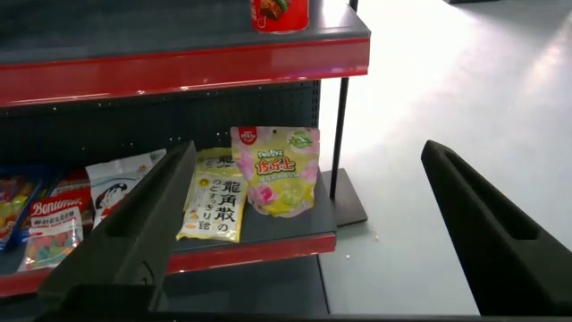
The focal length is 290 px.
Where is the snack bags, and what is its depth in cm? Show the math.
Location: (275, 170)
Endpoints: (242, 172), (317, 172)
Size in pixels = 317 − 242 = 75 px
Physical size ≈ 15.2 cm
Distance from the camera = focal length × physical size / size in pixels = 290 × 15.2 / 75 = 58.8 cm
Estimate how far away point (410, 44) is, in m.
2.159
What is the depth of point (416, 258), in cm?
113.0
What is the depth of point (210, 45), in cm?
29.7
